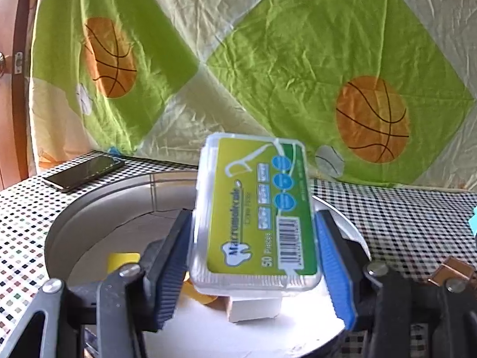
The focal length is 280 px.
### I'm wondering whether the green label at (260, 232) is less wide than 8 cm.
Yes.

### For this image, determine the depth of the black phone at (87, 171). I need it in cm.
42.6

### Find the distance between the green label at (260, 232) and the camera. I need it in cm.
10.5

